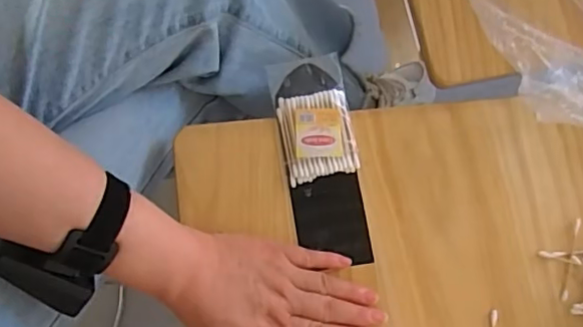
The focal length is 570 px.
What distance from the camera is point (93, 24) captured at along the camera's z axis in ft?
1.383

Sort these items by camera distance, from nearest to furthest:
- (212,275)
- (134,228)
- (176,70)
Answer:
(134,228)
(212,275)
(176,70)

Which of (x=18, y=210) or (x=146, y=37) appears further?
(x=146, y=37)

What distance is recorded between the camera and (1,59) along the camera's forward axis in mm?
411

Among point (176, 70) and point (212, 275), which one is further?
point (176, 70)

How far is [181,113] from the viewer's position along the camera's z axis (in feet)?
1.719

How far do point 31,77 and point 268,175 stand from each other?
0.196m

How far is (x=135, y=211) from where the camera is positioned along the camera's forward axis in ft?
1.284

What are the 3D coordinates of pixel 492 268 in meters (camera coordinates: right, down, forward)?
(0.167, 0.087, 0.477)

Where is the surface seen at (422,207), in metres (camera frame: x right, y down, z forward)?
(0.111, 0.037, 0.487)

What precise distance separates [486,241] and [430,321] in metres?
0.083

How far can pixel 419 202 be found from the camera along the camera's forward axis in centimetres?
48.8

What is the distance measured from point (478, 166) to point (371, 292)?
14.4 centimetres

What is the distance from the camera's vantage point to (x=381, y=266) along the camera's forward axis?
47.3 centimetres

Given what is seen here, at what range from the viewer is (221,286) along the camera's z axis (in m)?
0.426

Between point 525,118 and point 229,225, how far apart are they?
0.885 feet

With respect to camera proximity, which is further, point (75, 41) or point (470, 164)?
point (470, 164)

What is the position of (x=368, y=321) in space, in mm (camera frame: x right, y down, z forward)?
(60, 124, 453)

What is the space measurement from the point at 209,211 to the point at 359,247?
0.126m

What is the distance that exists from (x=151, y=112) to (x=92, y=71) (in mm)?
72

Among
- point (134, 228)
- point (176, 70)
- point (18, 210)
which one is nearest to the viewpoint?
point (18, 210)

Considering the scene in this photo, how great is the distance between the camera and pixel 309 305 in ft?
1.453

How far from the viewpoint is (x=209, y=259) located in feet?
1.411
